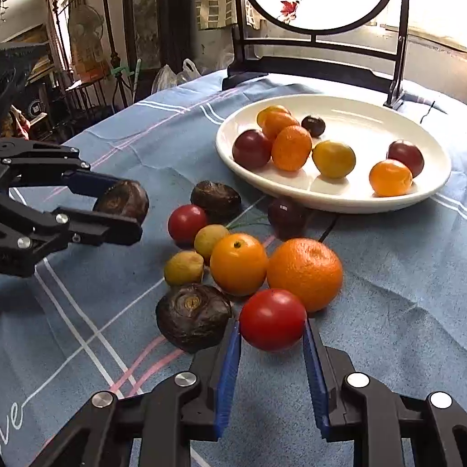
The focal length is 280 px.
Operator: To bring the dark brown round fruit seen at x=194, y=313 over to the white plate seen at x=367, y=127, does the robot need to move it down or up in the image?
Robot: Up.
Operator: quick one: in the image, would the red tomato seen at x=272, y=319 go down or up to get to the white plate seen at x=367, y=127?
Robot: Up.
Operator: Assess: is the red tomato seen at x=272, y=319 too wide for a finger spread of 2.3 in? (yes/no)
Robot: No.
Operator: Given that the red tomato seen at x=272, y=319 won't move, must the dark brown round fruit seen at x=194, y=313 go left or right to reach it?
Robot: Right.
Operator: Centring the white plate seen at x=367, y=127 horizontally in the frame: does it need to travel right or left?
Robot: Left.
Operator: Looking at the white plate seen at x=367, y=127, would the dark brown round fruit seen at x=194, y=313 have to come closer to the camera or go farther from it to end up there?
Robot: Farther.
